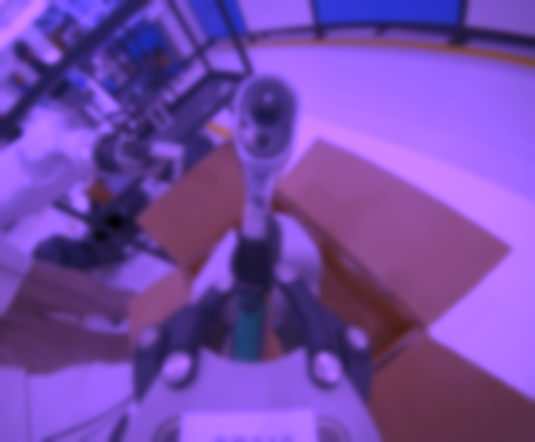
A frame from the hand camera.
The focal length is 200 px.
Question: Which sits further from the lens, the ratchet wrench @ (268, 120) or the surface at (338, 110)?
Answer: The surface at (338, 110)

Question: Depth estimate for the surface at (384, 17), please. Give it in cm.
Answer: About 163 centimeters

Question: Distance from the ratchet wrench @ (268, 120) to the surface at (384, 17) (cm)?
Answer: About 263 centimeters

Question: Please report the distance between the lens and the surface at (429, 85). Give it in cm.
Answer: About 133 centimeters

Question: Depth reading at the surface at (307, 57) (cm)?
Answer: About 208 centimeters

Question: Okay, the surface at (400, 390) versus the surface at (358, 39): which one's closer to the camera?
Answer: The surface at (400, 390)

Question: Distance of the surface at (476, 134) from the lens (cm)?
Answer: About 105 centimeters

